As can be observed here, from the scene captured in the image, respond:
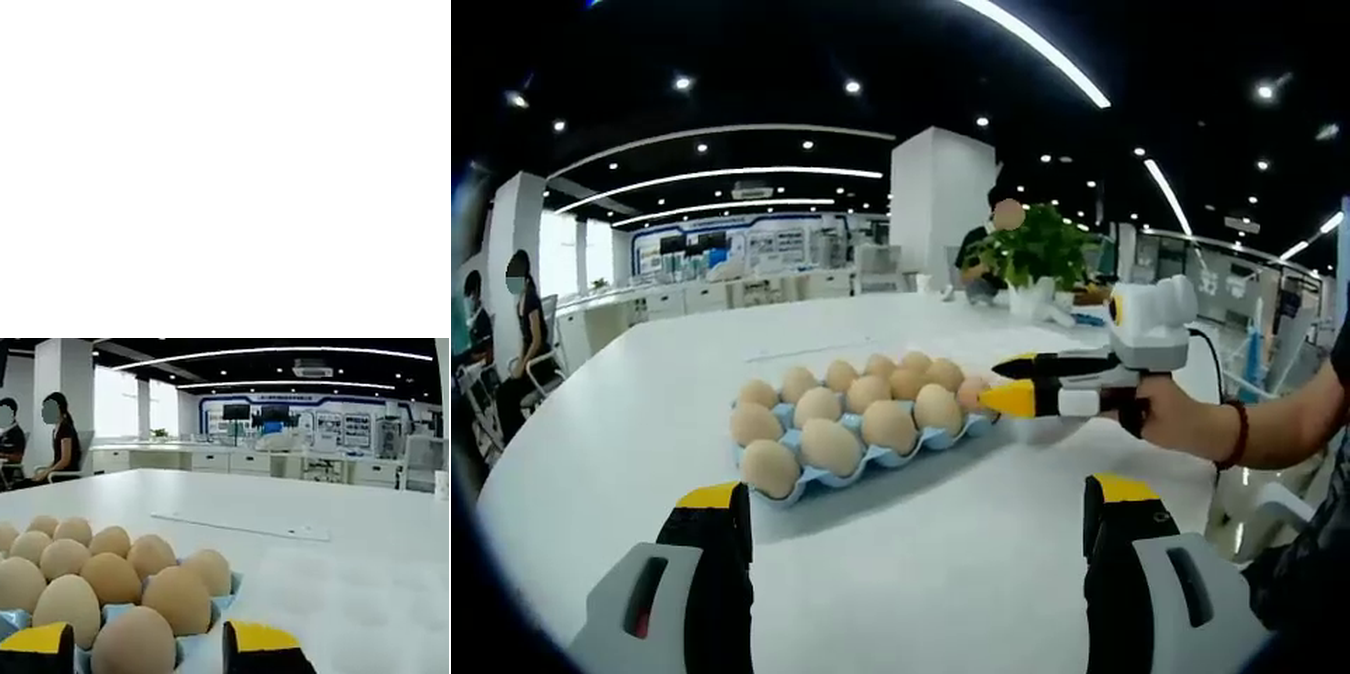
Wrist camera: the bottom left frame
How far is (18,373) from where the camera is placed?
13.109ft

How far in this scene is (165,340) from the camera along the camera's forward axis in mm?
4808

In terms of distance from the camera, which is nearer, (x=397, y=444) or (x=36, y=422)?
(x=397, y=444)

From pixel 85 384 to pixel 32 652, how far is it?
16.806ft

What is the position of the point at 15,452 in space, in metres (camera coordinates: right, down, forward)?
(-1.840, -0.475, 2.109)

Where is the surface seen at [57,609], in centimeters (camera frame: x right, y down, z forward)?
(-8.5, 5.7, 13.0)

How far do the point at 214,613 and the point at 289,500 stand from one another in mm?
546

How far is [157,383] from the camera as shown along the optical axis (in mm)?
5830

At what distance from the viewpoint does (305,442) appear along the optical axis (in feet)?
10.30

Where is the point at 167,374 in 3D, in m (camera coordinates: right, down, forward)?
(-1.126, -2.836, 5.800)

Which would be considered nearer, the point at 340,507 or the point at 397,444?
the point at 340,507

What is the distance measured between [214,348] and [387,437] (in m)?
3.83

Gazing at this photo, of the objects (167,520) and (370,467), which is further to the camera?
(370,467)

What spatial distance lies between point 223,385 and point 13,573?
6.51 m

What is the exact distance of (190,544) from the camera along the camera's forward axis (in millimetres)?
386

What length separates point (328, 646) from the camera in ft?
0.47

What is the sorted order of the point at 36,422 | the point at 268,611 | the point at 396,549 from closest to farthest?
the point at 268,611 → the point at 396,549 → the point at 36,422

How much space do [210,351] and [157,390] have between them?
146.1 centimetres

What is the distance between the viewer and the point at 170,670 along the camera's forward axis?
12.3 centimetres

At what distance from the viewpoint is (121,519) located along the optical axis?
18.89 inches

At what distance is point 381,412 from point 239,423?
3475 millimetres

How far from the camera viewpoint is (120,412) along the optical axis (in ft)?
18.72

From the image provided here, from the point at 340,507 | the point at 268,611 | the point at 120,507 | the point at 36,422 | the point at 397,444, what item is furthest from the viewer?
the point at 36,422
